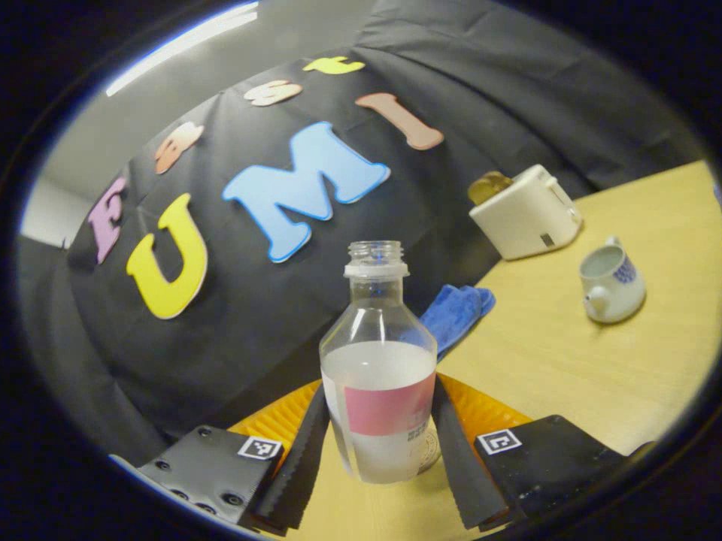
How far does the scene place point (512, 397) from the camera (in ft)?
0.644

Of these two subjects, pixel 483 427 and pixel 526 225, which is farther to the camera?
pixel 526 225

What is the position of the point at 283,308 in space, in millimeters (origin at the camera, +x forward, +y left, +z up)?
(565, 193, -105)

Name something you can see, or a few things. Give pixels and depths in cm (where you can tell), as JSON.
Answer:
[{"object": "coaster", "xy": [428, 450]}, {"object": "teapot", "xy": [611, 282]}, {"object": "water bottle", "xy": [378, 376]}, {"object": "toaster", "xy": [527, 213], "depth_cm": 37.8}, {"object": "blue cloth", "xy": [455, 314], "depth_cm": 46.5}]

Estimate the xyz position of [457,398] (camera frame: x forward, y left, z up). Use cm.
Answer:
(10.5, -5.1, -7.8)

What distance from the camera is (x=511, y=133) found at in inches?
24.86

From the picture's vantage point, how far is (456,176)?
24.41 inches

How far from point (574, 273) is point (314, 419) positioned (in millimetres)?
430

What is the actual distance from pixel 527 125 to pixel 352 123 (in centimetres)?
57.4

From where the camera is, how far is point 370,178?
23.77 inches

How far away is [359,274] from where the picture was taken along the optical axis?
0.380ft

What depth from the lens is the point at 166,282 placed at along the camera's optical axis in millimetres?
556

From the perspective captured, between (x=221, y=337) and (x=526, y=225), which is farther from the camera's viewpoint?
(x=221, y=337)

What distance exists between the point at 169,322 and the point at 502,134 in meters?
1.356

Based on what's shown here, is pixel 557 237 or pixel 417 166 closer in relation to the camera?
pixel 557 237

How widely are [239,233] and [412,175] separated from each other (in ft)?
1.655

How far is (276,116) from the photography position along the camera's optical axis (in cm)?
62.3

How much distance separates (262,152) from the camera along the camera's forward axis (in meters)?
0.605
